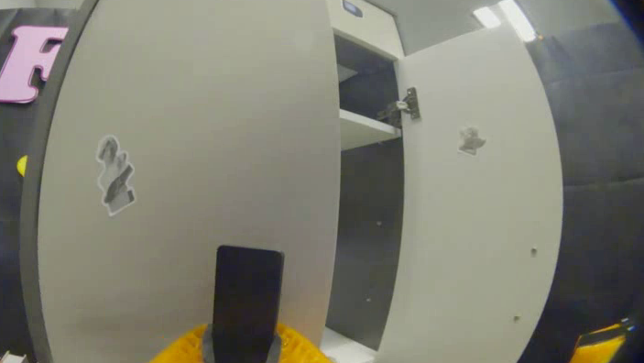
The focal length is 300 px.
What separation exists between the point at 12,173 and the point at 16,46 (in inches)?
16.44

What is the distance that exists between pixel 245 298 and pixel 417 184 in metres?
0.330

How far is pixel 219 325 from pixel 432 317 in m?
0.320

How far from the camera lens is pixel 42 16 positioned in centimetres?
41.5

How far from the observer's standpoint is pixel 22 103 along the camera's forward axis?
0.378 m

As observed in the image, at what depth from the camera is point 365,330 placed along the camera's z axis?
0.418 meters

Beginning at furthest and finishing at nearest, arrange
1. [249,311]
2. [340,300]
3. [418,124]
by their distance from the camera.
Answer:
[340,300] → [418,124] → [249,311]

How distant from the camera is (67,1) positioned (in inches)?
18.42

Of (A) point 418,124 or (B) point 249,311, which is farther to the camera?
(A) point 418,124

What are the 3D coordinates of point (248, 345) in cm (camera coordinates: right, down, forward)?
(-2.7, 8.3, 10.9)

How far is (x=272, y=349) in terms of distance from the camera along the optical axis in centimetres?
10.8

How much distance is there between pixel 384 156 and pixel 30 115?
0.748 m

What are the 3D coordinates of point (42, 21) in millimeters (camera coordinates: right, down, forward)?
(-730, -556, 417)

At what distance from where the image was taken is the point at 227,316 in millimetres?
111

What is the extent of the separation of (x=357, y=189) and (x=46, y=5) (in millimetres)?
1054

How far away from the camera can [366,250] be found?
1.485 feet

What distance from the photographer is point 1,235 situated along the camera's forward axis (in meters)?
0.314

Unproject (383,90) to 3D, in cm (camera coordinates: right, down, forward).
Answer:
(10.7, -16.4, 45.2)

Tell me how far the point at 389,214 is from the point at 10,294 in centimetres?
76.1

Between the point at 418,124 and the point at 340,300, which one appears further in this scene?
the point at 340,300

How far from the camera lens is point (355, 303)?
1.473 ft

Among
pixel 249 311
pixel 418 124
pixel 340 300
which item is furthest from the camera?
pixel 340 300
